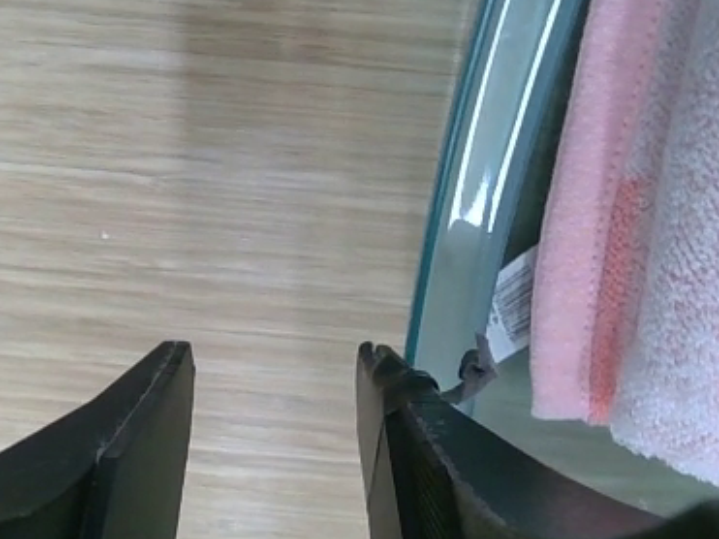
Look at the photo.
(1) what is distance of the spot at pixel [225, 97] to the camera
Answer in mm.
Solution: 195 millimeters
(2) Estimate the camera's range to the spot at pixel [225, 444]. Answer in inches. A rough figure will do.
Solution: 10 inches
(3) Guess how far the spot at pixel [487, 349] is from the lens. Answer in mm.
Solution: 199 millimeters
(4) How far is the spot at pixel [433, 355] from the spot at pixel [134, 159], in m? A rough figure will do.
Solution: 0.10 meters
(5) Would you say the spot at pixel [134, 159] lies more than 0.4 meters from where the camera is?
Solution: No
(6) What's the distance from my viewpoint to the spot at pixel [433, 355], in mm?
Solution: 200 millimeters
